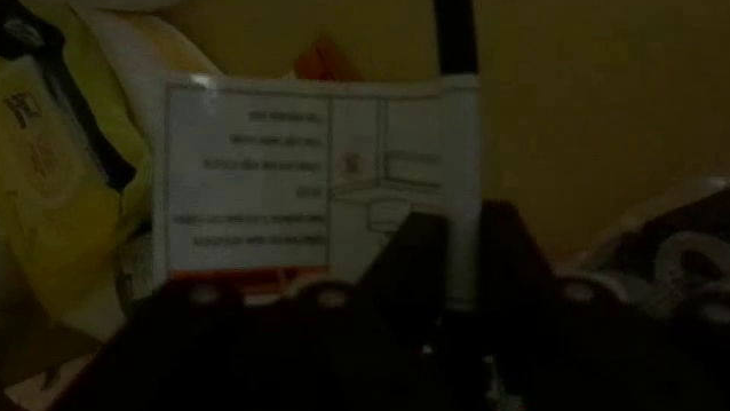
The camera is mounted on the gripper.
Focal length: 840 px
How far apart are the spot at <225, 6> and the spot at <86, 107> in real space, point to point? Tell me briefly. roughly 111 mm
Which has more distance from the camera: the spot at <581, 221> or the spot at <179, 0>? Tell me briefly. The spot at <179, 0>, it's more distant.
Could you tell me how far apart the spot at <677, 173> and the spot at <149, 129> really are? Tell me briefly. Somewhere around 303 mm.
How far do you reckon the spot at <581, 221> is from the spot at <179, 0>? Tell me briefly. Roughly 290 mm in a straight line.
